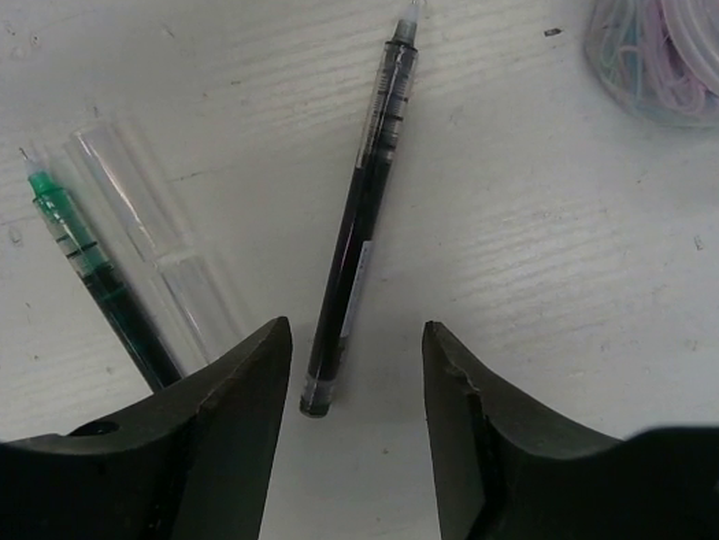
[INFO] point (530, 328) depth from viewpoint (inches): 6.4
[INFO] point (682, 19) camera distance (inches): 3.9
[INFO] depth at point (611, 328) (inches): 6.3
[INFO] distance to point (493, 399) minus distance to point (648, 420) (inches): -3.0
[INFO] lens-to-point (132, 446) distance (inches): 2.5
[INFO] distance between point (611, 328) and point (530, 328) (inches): 1.0
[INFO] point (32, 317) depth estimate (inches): 6.7
